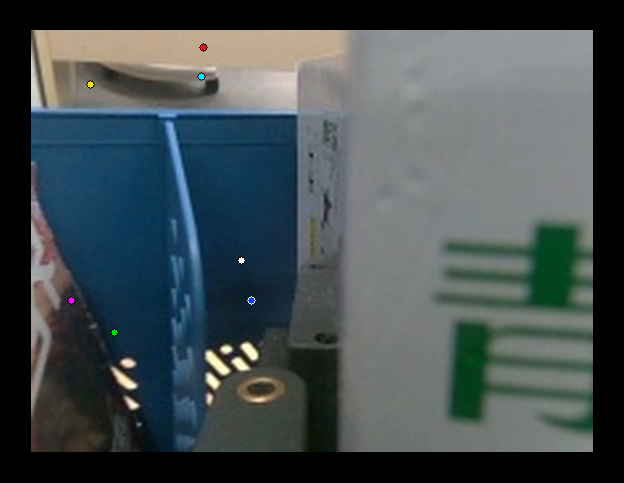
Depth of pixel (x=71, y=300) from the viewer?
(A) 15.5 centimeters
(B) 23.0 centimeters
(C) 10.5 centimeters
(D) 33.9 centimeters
B
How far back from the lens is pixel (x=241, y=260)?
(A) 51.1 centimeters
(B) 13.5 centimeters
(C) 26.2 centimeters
C
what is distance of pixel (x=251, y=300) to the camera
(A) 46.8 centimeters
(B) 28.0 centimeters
B
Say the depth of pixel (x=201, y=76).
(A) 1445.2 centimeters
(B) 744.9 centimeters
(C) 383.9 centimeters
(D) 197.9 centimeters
D
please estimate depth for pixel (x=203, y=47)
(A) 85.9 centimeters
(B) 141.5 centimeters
B
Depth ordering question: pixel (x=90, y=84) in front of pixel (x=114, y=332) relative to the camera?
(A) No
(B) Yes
A
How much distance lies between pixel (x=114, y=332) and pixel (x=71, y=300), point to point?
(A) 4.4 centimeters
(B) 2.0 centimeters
A
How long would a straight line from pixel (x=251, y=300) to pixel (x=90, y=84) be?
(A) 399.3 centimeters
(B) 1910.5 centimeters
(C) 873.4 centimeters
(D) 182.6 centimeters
D
